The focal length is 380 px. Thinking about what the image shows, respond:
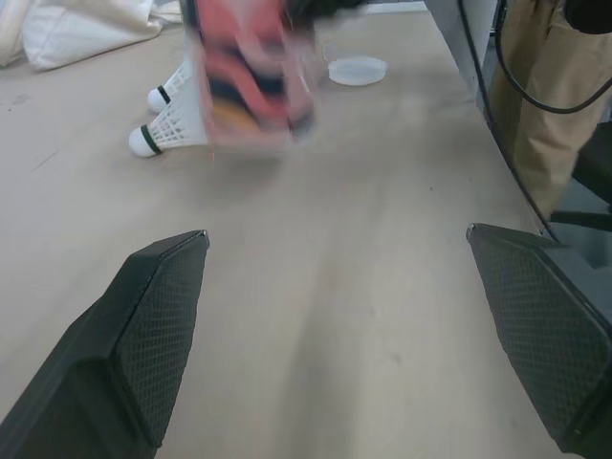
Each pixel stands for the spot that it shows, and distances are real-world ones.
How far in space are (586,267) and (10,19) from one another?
0.759m

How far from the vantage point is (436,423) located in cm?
14.3

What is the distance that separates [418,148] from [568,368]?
25.7 cm

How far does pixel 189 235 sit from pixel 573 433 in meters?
0.086

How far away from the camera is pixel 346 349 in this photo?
0.564ft

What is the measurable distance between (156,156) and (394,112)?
22.0 cm

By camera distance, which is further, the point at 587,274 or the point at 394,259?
the point at 394,259

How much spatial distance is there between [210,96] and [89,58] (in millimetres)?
508

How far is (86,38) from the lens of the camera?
1.827 feet

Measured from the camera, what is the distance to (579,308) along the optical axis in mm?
61

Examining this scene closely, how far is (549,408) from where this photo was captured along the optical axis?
0.067 metres

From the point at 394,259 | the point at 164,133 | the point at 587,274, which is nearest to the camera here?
the point at 587,274

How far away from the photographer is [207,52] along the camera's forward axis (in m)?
0.195

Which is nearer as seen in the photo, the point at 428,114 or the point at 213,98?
the point at 213,98

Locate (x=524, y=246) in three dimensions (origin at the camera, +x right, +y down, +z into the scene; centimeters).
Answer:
(4.4, 0.4, 7.6)

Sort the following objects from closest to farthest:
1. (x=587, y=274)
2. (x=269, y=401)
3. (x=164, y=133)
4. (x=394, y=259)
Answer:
(x=587, y=274) < (x=269, y=401) < (x=394, y=259) < (x=164, y=133)

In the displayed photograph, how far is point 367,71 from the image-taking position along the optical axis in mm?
430

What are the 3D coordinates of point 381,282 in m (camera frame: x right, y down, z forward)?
(0.039, 0.029, 0.201)

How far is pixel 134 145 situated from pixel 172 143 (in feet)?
0.104

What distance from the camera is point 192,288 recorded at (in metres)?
0.088

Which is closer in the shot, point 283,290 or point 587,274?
point 587,274

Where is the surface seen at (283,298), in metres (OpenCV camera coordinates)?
(-0.013, 0.037, 0.196)

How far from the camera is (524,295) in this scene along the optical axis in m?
0.076
